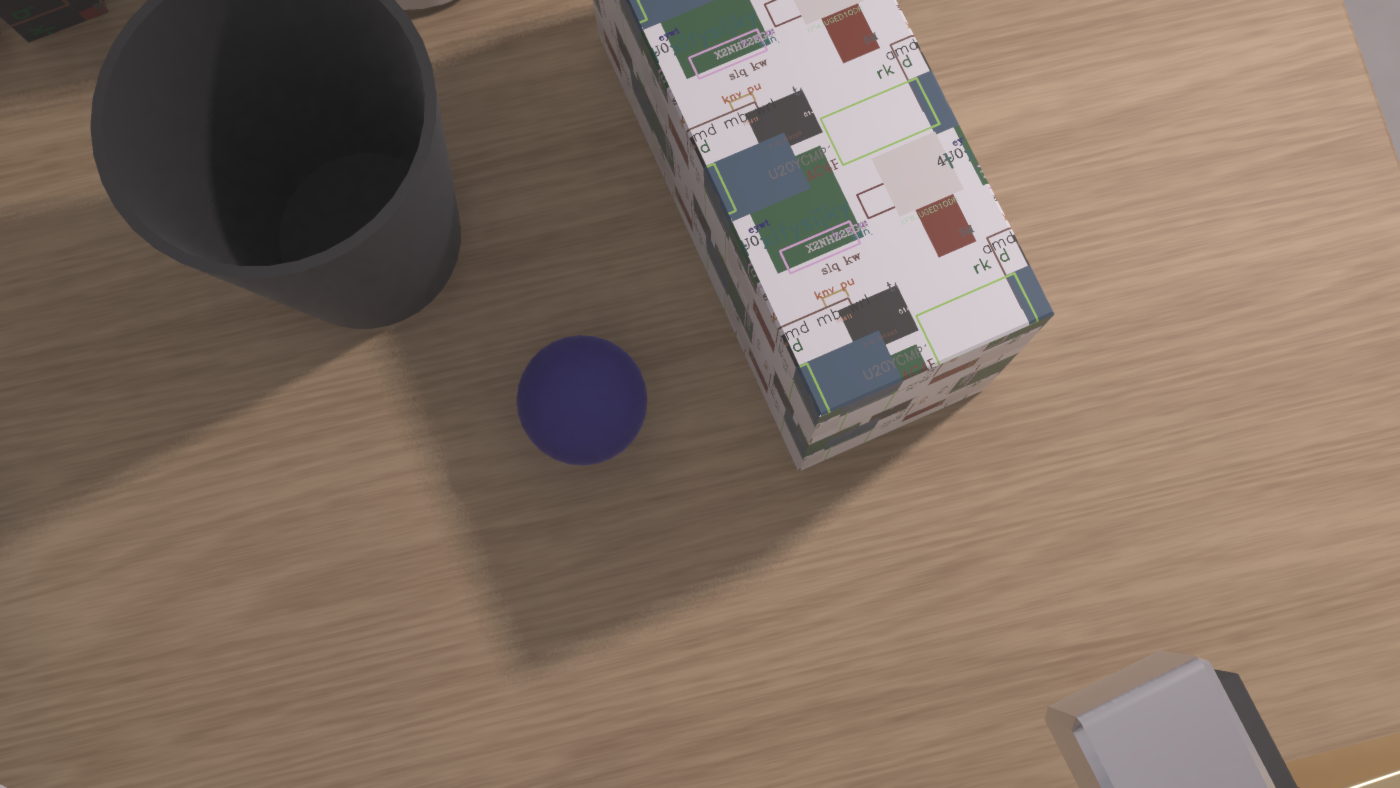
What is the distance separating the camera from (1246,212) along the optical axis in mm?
462

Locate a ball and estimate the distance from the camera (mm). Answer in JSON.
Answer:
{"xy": [582, 400], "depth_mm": 414}

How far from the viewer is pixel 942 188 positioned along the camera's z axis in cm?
36.2

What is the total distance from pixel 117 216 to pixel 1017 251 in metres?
0.29

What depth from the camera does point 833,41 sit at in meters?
0.37

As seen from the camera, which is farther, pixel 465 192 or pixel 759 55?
pixel 465 192

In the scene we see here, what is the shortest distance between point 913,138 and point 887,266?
35 mm

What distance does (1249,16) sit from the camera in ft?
1.56

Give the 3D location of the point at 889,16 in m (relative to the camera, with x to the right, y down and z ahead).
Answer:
(0.050, -0.099, 0.371)

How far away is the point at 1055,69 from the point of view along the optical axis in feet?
1.55

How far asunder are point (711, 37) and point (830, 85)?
34 mm

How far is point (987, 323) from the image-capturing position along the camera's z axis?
13.97 inches

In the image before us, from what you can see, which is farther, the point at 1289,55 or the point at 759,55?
the point at 1289,55

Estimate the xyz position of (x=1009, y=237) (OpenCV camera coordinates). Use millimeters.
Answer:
(78, -40, 359)

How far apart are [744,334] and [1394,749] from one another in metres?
0.21

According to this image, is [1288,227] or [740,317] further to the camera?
[1288,227]

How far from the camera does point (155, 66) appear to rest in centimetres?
37.8

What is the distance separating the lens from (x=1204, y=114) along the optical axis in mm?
469
